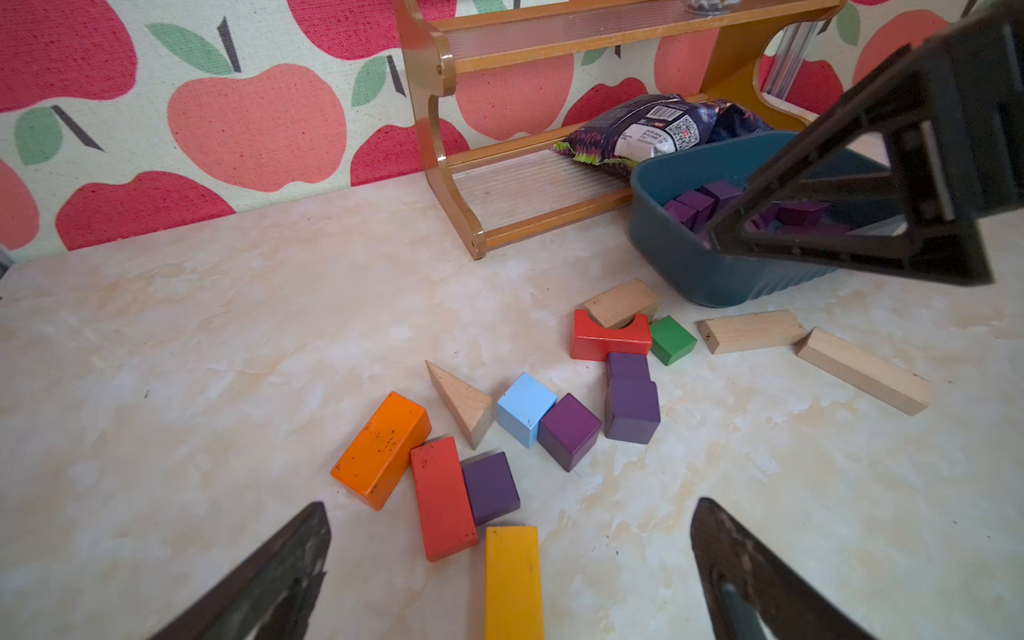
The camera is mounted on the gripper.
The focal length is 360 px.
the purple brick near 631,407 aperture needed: 3.4 centimetres
